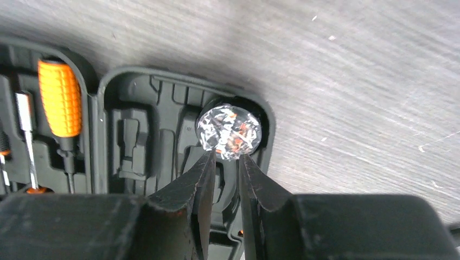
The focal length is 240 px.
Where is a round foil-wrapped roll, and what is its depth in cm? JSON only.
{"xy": [229, 129], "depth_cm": 19.2}
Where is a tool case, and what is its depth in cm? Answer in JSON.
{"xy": [139, 147], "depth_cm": 20.6}
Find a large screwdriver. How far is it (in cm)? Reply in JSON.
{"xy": [59, 88], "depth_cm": 17.9}
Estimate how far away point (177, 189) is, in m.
0.085
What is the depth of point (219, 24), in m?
0.189
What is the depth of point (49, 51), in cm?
17.0
